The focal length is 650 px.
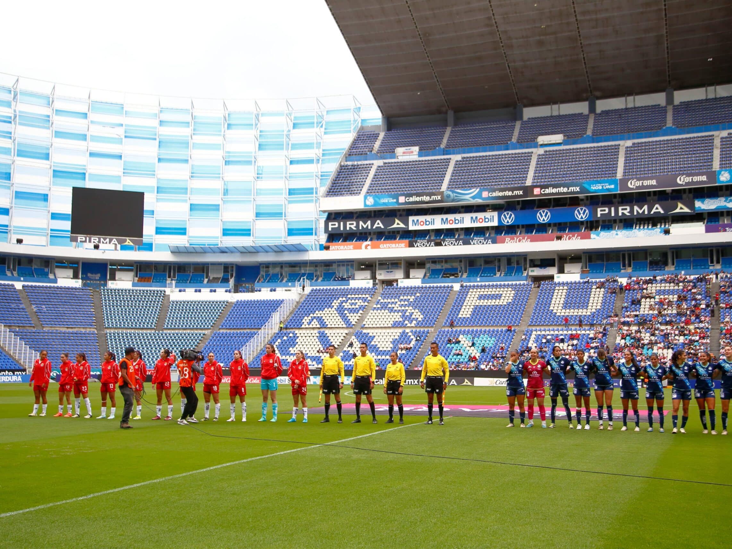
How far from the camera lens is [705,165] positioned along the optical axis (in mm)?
52335

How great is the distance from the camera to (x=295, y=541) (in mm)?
6401

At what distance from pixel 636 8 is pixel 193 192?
43444 mm

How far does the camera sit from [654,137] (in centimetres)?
5780

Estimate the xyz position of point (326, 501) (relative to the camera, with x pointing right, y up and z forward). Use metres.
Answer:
(-0.49, -2.80, 7.97)

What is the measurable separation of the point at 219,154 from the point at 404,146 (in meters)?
19.2

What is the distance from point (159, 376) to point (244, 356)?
33585mm

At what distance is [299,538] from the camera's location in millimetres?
6487

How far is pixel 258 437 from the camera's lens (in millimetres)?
14183

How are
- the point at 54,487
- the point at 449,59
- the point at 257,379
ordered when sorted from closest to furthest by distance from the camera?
1. the point at 54,487
2. the point at 257,379
3. the point at 449,59

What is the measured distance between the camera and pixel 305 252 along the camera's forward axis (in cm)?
6271

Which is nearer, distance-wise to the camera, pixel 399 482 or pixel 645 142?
pixel 399 482

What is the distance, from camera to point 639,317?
4607 cm

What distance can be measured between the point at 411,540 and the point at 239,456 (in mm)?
5688

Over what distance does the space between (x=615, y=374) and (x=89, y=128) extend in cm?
6147

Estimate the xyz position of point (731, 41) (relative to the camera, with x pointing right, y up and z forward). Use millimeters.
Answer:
(29663, 18966, 52088)

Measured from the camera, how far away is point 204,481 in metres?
9.22

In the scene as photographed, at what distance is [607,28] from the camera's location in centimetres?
5108

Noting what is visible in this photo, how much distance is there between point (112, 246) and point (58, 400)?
3277 centimetres

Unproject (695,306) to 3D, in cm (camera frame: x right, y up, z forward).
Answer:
(2343, -224, 4564)

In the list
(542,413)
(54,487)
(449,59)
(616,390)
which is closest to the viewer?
(54,487)

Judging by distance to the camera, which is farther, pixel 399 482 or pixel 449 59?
pixel 449 59

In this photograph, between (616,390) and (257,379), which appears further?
(257,379)
